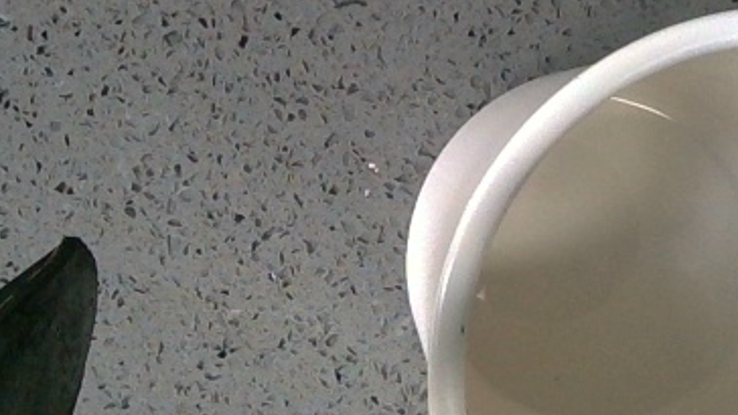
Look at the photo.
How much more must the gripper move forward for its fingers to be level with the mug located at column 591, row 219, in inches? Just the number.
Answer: 2.6
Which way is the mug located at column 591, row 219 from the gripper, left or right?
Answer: right
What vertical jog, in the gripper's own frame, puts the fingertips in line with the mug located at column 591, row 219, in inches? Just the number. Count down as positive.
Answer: 1.7
